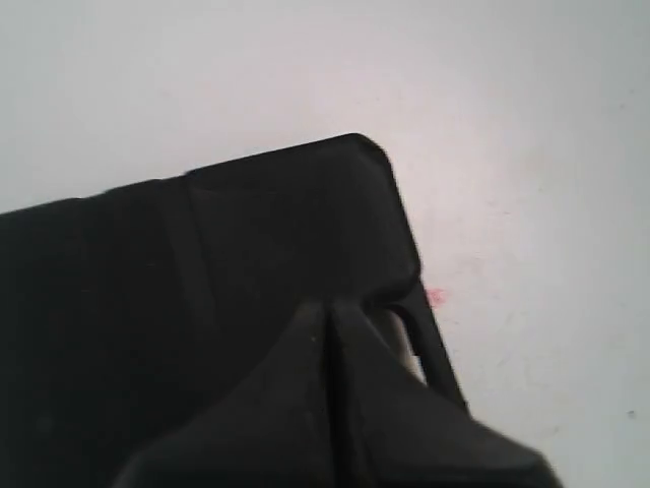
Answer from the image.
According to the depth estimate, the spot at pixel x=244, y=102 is 299 millimetres from the camera.
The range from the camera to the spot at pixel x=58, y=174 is 285 millimetres.
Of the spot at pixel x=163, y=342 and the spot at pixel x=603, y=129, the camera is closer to the spot at pixel x=163, y=342.
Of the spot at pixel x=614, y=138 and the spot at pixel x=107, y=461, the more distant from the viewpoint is the spot at pixel x=614, y=138.
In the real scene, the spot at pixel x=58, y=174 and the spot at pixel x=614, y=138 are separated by 334 millimetres, point to point.
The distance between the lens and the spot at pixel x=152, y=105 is 295 millimetres.
